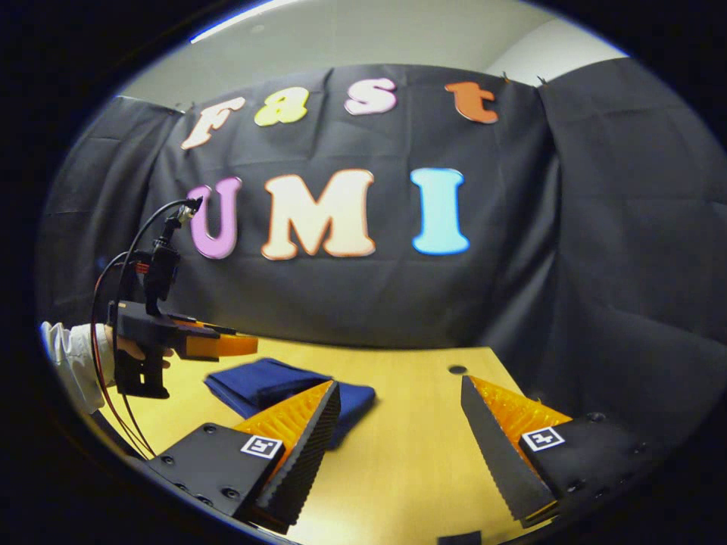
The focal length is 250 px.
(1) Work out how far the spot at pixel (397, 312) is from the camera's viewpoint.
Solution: about 29.5 inches
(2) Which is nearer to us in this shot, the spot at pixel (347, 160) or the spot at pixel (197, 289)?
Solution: the spot at pixel (347, 160)
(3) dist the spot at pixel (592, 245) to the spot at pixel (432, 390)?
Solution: about 26.6 inches
